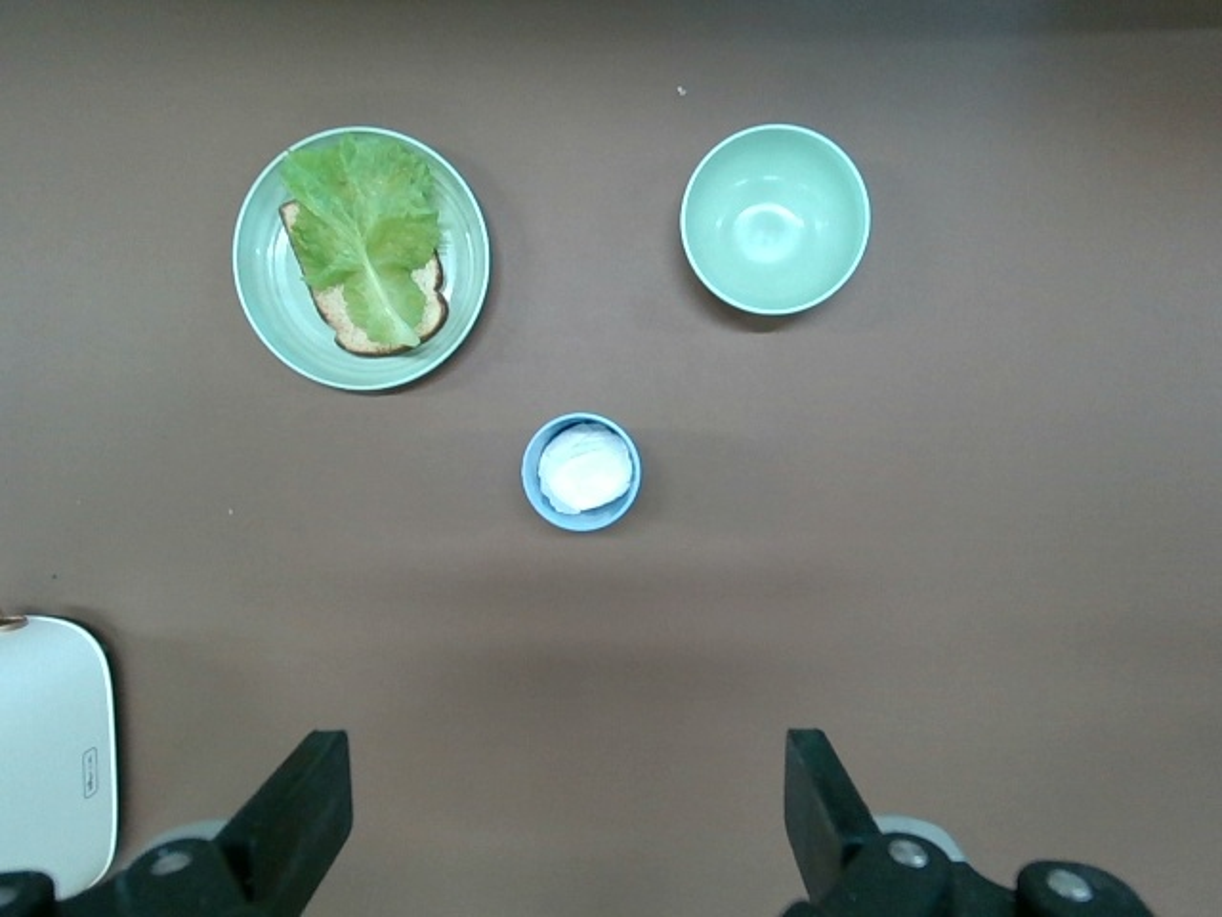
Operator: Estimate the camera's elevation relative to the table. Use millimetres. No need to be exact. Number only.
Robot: 593
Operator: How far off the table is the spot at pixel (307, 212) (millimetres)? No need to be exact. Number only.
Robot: 28
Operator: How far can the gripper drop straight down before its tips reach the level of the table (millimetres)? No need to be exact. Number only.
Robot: 434
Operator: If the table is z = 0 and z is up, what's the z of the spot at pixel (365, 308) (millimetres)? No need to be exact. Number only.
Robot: 42
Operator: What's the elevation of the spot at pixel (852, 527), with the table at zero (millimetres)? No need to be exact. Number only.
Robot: 0
